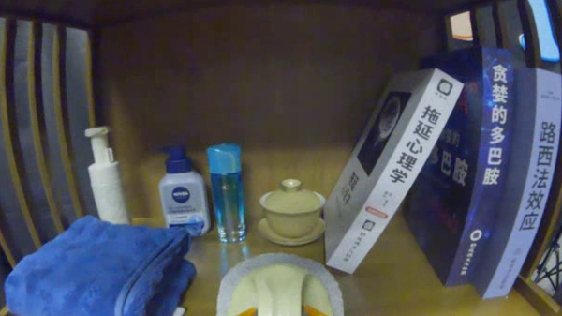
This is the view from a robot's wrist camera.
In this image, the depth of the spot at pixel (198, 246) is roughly 37.1 centimetres.
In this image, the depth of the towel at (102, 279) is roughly 19.9 centimetres.
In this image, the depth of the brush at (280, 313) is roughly 11.7 centimetres.
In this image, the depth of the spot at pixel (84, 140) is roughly 36.9 centimetres.
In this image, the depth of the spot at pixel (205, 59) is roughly 40.5 centimetres.
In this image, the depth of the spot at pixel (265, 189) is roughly 44.6 centimetres.
